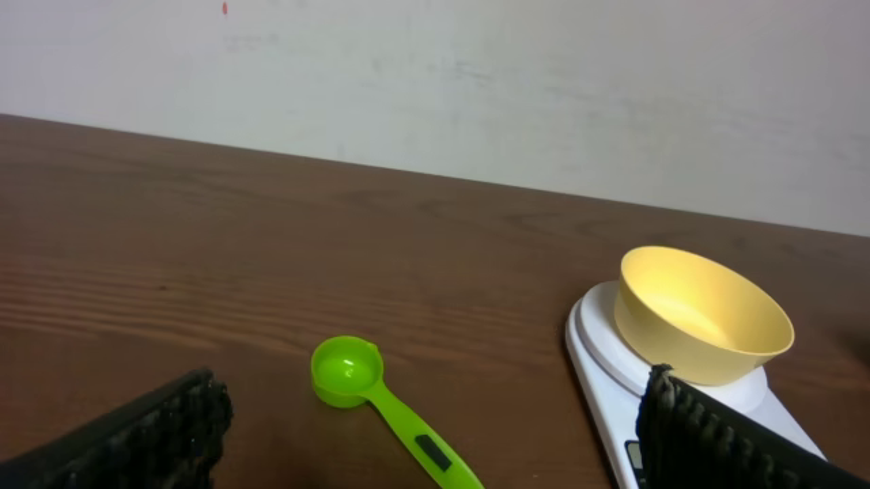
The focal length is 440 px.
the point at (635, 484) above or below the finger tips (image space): below
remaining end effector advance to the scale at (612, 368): 17.0 centimetres
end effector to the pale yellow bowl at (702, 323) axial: 22.1 centimetres
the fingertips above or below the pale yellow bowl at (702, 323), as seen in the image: below
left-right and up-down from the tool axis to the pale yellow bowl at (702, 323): right by 21.4 centimetres, down by 14.2 centimetres
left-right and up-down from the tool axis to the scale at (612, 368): right by 12.3 centimetres, down by 14.3 centimetres
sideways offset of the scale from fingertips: right by 12.3 centimetres
